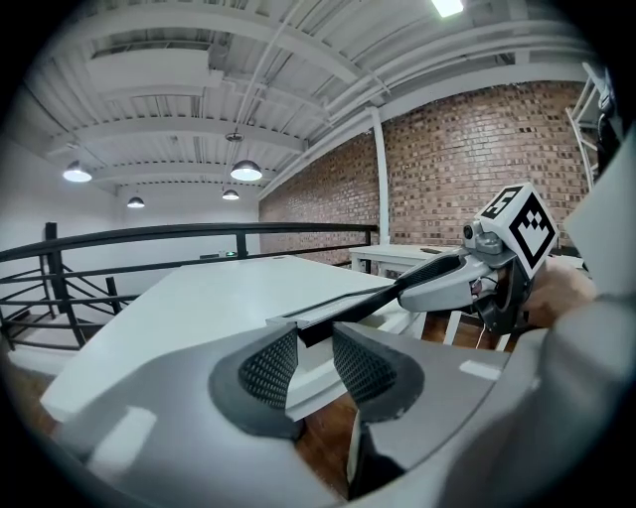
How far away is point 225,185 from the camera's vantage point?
4.673 metres

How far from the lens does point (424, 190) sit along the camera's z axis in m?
1.362

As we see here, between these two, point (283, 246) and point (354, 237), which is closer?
point (354, 237)

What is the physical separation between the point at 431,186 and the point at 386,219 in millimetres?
631

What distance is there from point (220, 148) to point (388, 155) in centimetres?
368.4

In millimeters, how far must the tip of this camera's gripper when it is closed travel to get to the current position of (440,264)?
170

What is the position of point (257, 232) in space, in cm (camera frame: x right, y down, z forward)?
(-42.1, -13.0, 100.0)

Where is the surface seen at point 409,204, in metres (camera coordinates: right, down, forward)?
(1.050, -0.534, 1.526)

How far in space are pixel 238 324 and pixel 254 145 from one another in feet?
13.341

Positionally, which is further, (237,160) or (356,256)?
(237,160)

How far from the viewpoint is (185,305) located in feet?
0.759

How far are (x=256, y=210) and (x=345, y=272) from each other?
19.467 feet

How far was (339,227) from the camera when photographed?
1470mm

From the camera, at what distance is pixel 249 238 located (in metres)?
5.710

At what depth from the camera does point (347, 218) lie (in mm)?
2337

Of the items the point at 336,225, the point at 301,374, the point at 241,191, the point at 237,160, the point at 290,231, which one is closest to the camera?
the point at 301,374

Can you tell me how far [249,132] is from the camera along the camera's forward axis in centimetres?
224.3

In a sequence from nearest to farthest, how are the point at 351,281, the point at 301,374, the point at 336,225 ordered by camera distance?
the point at 301,374, the point at 351,281, the point at 336,225

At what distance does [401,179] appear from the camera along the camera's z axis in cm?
155.0

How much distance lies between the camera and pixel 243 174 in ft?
7.197

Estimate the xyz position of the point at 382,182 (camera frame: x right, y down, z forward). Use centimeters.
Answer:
(75.3, -82.1, 160.2)

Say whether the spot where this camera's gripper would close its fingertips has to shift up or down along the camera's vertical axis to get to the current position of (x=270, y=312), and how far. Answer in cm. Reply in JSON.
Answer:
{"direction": "down", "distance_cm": 5.0}

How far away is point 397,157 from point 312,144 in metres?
2.191

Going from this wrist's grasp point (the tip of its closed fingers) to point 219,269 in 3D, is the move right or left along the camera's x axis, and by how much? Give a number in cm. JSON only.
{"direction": "left", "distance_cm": 43.0}

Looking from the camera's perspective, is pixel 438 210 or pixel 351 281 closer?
pixel 351 281

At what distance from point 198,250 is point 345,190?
5.375 metres

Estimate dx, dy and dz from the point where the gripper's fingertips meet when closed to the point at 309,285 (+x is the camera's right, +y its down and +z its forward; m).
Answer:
(-0.030, 0.033, 0.264)
